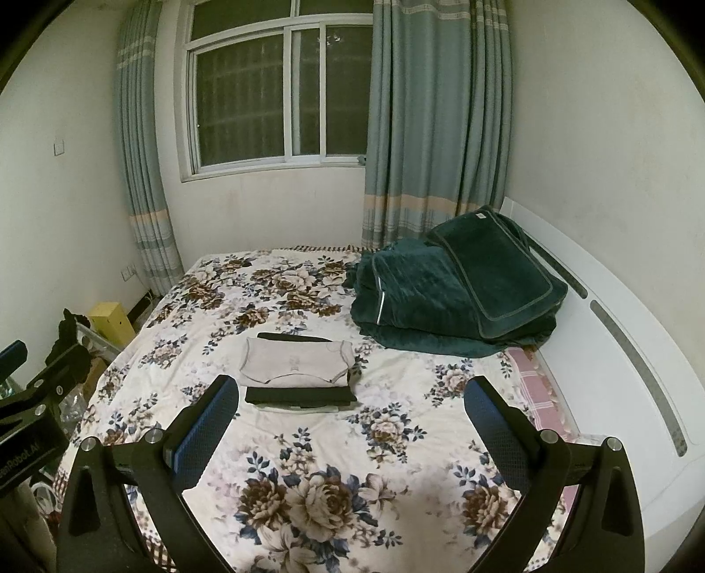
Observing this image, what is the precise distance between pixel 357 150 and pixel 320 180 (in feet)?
0.998

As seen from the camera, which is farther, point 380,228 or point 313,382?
point 380,228

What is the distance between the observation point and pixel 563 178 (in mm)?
780

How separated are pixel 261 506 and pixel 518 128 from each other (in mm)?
1896

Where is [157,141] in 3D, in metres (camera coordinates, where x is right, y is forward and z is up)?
(-1.332, 1.329, 1.091)

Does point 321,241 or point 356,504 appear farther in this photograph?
point 321,241

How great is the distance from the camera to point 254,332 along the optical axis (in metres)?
0.971

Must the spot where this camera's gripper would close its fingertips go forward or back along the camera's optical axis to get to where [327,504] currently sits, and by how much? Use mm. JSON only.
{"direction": "forward", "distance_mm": 380}

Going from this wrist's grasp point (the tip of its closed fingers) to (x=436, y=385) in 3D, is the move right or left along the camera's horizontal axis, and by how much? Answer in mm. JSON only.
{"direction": "right", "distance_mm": 279}

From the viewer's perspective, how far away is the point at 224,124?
144.6 cm

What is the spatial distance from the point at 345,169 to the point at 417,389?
1.214m

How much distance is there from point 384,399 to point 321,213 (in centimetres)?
117.6

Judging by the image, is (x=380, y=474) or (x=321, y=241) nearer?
(x=380, y=474)

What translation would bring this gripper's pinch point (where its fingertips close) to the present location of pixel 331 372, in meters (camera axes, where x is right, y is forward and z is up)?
(-0.041, 0.561, -0.159)

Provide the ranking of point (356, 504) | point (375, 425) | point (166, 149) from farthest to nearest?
point (166, 149), point (375, 425), point (356, 504)

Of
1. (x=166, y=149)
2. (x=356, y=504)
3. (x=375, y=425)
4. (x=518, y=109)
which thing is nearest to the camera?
(x=356, y=504)

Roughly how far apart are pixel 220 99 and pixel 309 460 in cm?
206.4

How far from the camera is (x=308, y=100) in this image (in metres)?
1.341

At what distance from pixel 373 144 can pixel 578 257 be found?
44.05 inches

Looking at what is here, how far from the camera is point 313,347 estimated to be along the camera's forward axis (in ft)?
2.519

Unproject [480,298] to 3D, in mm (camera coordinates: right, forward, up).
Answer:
(466, 872, -4)

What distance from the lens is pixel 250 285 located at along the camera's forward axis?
4.025 feet

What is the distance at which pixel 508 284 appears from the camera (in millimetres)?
846

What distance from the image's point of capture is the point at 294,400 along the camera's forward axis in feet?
2.198

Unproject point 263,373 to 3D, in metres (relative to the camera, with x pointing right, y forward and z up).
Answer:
(-0.223, 0.682, -0.202)

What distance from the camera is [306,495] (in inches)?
20.65

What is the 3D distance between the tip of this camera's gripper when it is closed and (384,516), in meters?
0.600
